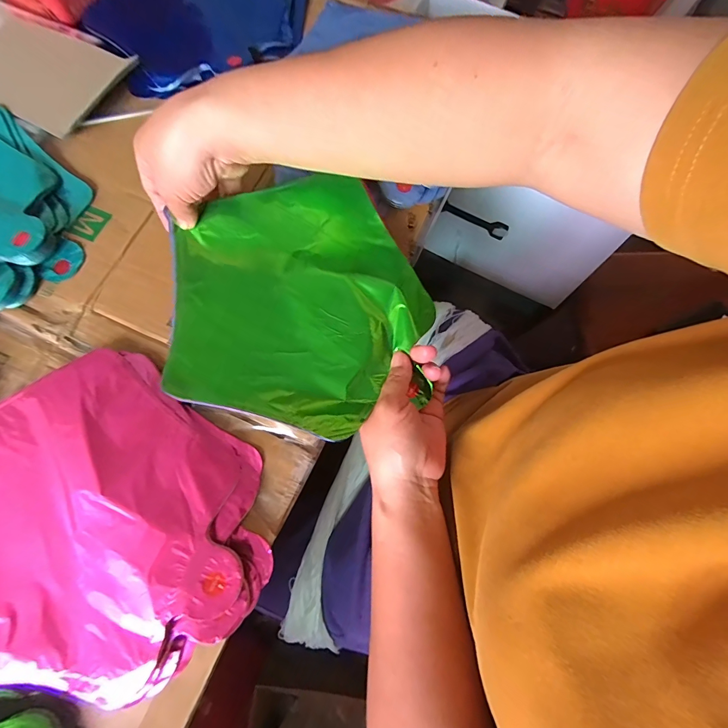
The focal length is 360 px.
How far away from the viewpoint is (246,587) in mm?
261

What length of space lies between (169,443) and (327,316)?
16.2 centimetres

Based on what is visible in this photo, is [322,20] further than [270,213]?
Yes

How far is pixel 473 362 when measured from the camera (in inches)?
19.18

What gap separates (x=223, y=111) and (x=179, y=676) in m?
0.37

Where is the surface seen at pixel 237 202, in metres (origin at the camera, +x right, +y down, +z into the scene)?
(-0.111, -0.143, 0.318)

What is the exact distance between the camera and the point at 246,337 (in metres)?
0.31

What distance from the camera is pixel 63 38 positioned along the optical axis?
1.351ft

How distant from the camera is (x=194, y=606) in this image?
245mm

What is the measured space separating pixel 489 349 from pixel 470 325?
0.05 meters

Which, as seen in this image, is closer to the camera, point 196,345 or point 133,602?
point 133,602

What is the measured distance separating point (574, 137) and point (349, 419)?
0.736 feet

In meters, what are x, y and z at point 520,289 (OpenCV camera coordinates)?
(0.286, -0.136, 0.658)

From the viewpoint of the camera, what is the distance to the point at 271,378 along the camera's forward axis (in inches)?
11.92

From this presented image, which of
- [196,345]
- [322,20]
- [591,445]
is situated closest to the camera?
[591,445]

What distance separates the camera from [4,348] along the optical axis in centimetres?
32.2

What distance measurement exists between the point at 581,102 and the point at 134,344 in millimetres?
356

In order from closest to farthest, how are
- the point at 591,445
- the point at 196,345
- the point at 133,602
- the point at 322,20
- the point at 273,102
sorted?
the point at 591,445 < the point at 273,102 < the point at 133,602 < the point at 196,345 < the point at 322,20

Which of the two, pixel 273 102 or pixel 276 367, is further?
pixel 276 367

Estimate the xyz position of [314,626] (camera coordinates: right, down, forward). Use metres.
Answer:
(-0.062, 0.329, 0.453)

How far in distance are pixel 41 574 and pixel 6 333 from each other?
8.29 inches

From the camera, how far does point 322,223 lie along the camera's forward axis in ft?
1.07

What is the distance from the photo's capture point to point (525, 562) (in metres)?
0.18
